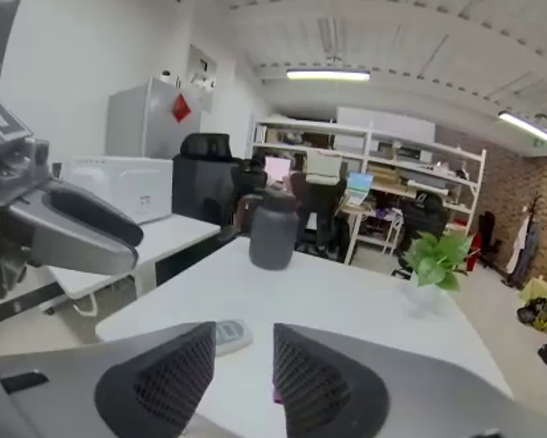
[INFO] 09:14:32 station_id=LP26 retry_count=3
If I'm looking through this camera, how far away is the point at [240, 287]? [millimeters]
Around 464 millimeters
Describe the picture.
A robot gripper reaches over a white table holding a dark jar-like container, a white remote and a green plant, with cluttered shelves and chairs behind it.
Relative to the camera, is the point at [145, 131] nearer than the remote at [232, 338]? True or false?
False
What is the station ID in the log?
LP26
Find the distance between the point at [359, 289] and the camera. [millimeters]
Around 545 millimeters
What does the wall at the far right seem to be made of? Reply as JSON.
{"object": "wall at the far right", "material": "brick"}
Quick one: depth of the point at [400, 69]? [millimeters]
Around 2523 millimeters
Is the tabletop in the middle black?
No, the tabletop is white.
